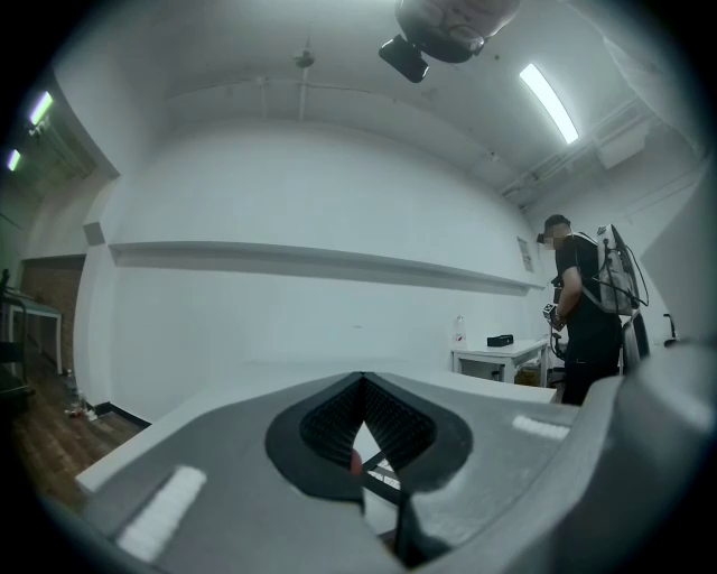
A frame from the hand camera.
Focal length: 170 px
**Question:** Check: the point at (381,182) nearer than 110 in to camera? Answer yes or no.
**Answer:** Yes

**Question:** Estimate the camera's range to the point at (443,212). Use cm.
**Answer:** 145.4 cm

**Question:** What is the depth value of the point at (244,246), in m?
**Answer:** 0.928 m

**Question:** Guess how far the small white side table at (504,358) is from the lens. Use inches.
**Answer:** 33.5 in

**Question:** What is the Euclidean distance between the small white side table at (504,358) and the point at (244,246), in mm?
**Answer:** 1817 mm

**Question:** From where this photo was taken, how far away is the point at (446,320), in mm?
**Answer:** 1346 mm

